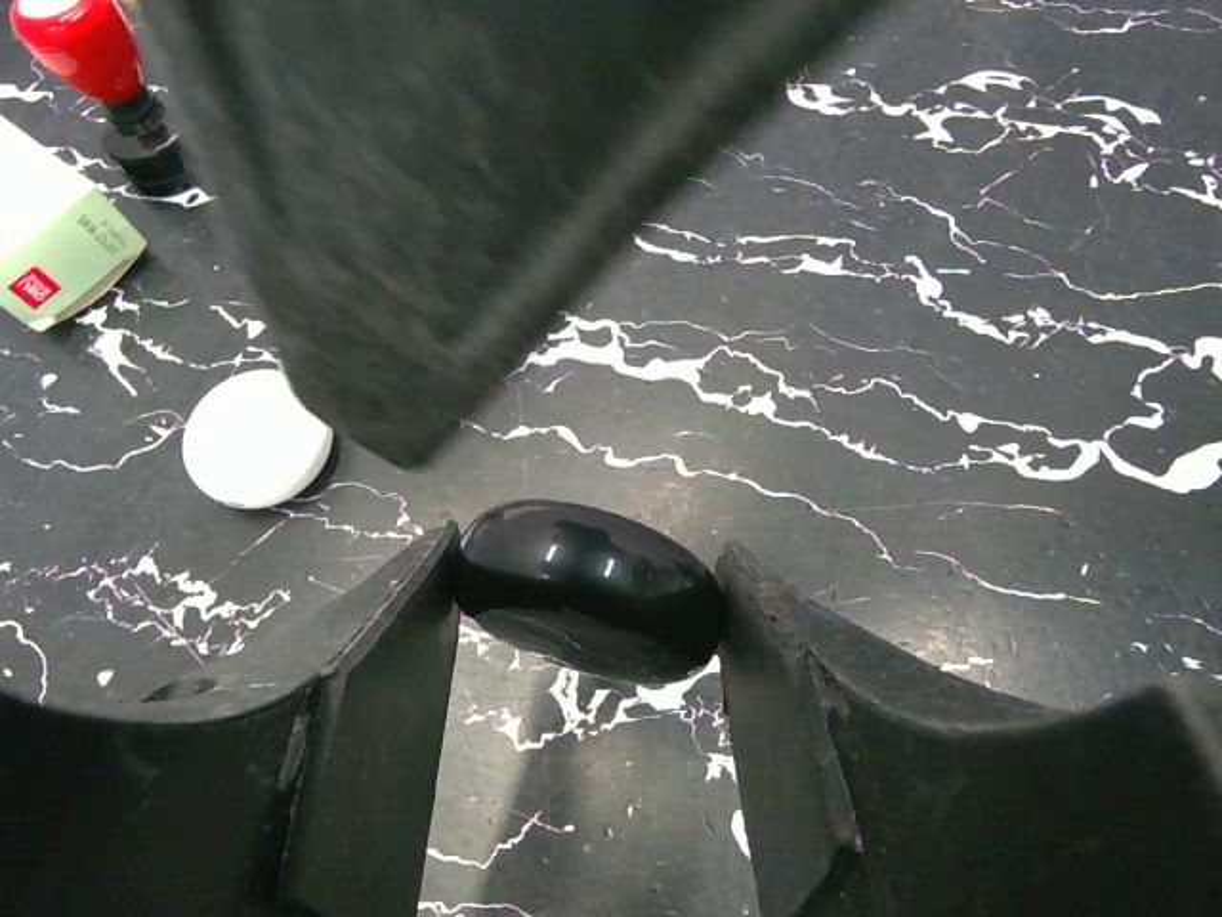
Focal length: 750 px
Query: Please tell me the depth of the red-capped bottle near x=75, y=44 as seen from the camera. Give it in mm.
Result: 268 millimetres
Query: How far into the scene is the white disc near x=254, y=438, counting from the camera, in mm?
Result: 251 millimetres
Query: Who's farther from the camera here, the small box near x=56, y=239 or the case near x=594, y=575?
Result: the small box
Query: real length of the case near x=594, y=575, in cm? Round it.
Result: 5 centimetres
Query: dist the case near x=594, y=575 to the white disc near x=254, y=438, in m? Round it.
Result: 0.18 metres
